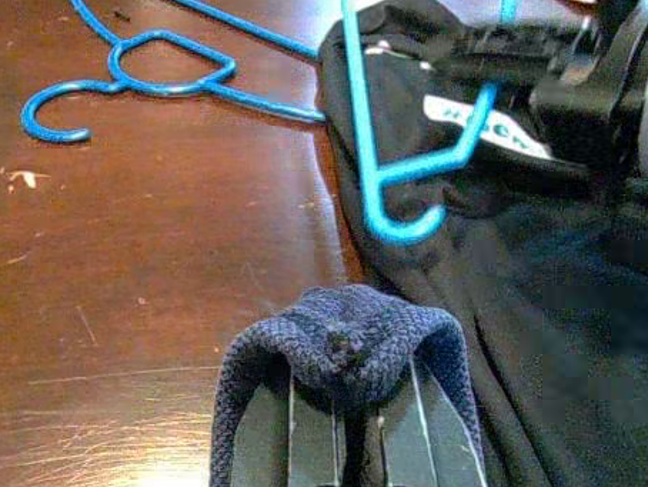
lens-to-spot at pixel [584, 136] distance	0.217 metres
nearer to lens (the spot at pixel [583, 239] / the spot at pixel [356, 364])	the spot at pixel [356, 364]
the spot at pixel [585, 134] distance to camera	0.216 metres
